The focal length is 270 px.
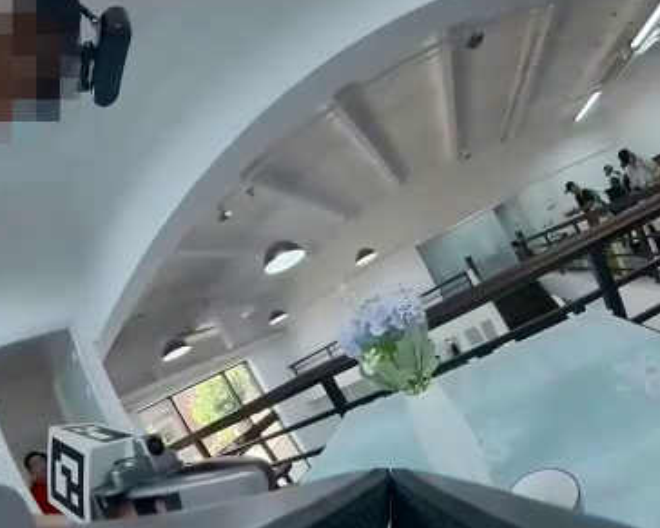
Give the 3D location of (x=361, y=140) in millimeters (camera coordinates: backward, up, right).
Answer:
(-4149, 1894, 430)

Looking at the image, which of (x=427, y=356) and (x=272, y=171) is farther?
(x=272, y=171)

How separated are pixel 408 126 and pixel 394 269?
10.116 feet

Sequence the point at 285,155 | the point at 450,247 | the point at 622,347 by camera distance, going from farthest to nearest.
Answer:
the point at 450,247, the point at 285,155, the point at 622,347

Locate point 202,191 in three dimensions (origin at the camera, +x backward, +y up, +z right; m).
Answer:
(-1.600, 0.433, -0.742)

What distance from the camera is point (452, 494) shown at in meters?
0.058

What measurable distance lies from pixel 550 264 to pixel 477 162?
5700 millimetres

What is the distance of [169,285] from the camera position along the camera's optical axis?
439.4cm

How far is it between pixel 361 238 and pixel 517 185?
12.092ft

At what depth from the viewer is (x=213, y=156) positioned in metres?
1.463

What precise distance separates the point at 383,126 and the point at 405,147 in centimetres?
91.3

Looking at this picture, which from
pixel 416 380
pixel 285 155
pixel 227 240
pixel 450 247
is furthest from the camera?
pixel 450 247

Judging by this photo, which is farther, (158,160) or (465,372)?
(158,160)

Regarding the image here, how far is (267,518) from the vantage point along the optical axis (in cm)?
5.6

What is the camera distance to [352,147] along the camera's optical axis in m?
4.229

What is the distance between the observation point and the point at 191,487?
137 millimetres

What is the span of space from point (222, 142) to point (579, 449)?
177.8 cm

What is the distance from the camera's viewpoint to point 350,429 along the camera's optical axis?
858 millimetres

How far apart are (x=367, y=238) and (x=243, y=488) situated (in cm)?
619.4

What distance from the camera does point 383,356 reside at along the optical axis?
301 millimetres

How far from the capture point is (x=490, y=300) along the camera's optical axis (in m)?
0.925

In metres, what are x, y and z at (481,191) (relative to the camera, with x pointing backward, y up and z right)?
(-5.446, 1.717, 3.204)

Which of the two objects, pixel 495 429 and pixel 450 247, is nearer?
pixel 495 429
